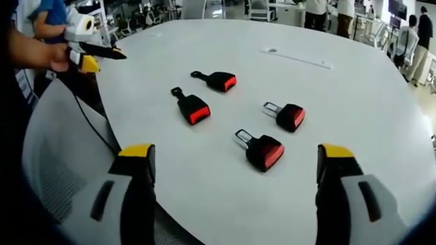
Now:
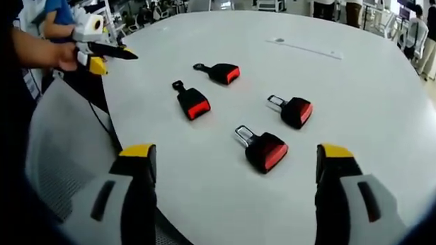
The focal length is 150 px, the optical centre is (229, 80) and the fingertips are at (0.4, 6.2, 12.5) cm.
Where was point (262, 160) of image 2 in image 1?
[262, 159]
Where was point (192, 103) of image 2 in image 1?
[193, 108]
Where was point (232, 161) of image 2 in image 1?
[232, 161]
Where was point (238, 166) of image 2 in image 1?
[238, 166]
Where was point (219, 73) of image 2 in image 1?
[216, 82]
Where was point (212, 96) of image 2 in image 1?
[211, 103]
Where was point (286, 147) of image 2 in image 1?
[282, 148]
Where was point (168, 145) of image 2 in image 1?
[168, 147]
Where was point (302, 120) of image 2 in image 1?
[296, 123]
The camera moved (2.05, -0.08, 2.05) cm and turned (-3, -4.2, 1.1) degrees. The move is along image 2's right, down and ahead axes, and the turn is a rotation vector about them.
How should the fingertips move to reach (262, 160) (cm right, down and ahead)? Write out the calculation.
In image 1: (262, 159)
Lens distortion: too large to triangulate
Estimated depth ≈ 17.6 cm
Right of the camera ≈ 4.3 cm
Down from the camera ≈ 10.6 cm
From the fingertips = (right, down, depth) − fingertips = (4.3, 10.6, 17.6) − (0.4, 6.2, 12.5) = (3.9, 4.4, 5.1) cm
Would closing now pinch that exact spot? no
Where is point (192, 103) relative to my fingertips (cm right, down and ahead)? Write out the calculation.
In image 1: (193, 108)
Lens distortion: small
Without the rotation = (193, 108) rotated by (3, 4.2, -1.1) degrees = (205, 100)
Parallax in x = 205 − 192 = 13 px
Pixels from centre = 205 − 229 = -24 px
Depth = (focal length × move right − pixels from centre × move ahead) ÷ parallax = (150 × 2.05 − (-24) × 2.05) ÷ 13 = (307.5 − (-49.2)) ÷ 13 = 356.7 ÷ 13 = 27.4 cm
Right of the camera ≈ -7.1 cm
Down from the camera ≈ 4.3 cm
From the fingertips = (right, down, depth) − fingertips = (-7.1, 4.3, 27.4) − (0.4, 6.2, 12.5) = (-7.5, -1.9, 14.9) cm
Would closing now pinch that exact spot? no
